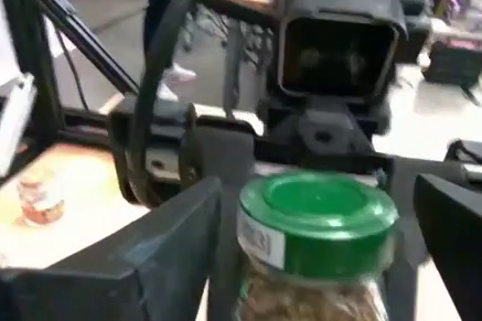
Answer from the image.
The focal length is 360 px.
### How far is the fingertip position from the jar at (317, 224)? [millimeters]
39 mm

